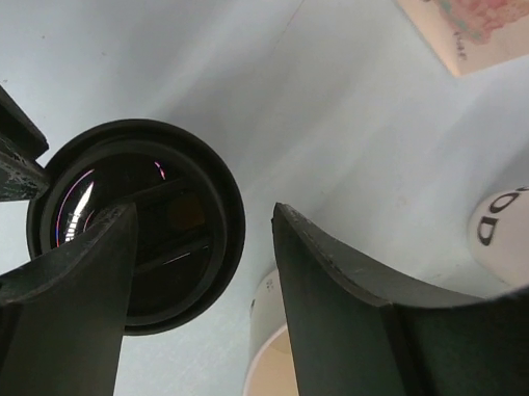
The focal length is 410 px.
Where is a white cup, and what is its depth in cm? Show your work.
Pixel: (501, 229)
Opposite edges: (501, 192), (501, 279)
Apparent span = 279 - 192 = 87 px
True span ≈ 5.4 cm
Distance = focal length · true span / apparent span = 410 · 5.4 / 87 = 25.4 cm
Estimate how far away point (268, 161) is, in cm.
27.5
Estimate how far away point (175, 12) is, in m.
0.274
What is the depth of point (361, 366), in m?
0.066
